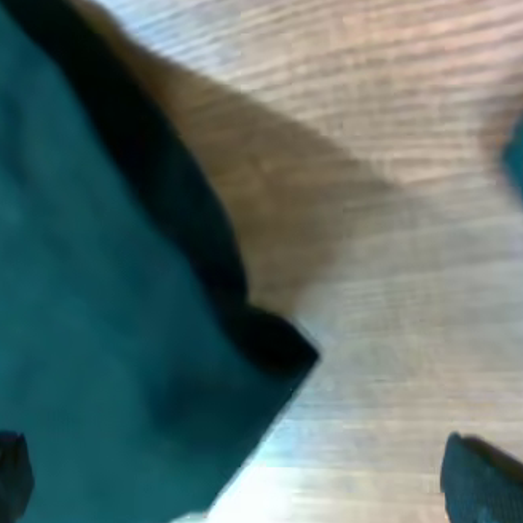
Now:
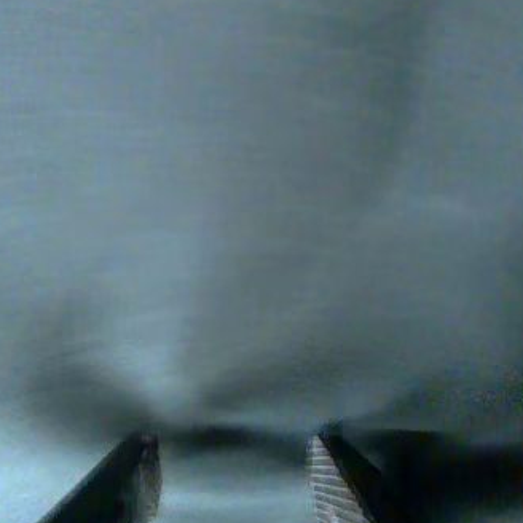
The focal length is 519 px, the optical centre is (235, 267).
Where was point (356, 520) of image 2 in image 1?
on the gripper
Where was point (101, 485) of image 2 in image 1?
on the gripper
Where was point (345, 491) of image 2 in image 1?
on the gripper
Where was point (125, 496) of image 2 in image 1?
on the gripper
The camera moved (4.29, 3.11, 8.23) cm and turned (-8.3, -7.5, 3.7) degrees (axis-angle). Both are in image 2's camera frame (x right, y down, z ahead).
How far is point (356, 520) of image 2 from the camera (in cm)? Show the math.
Same point in image 1: it moves with the camera, so can't triangulate
Depth by eye ≈ 6.8 cm
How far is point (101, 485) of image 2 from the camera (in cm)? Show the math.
Same point in image 1: it moves with the camera, so can't triangulate
Depth by eye ≈ 6.9 cm
